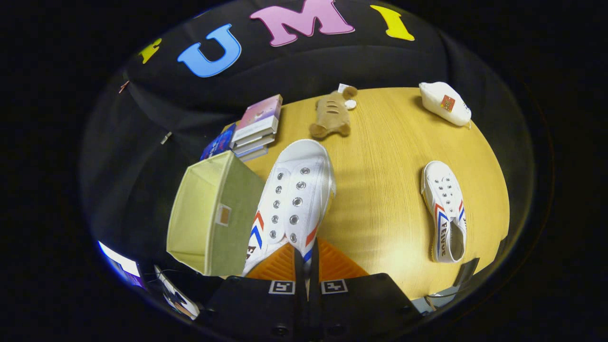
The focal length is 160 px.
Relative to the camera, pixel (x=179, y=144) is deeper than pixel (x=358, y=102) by 0.310m.
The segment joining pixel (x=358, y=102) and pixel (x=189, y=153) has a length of 1.146m.
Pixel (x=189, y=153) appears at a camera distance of 0.897m.
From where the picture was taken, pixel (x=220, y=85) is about 0.565m away.
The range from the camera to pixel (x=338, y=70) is 0.504m.
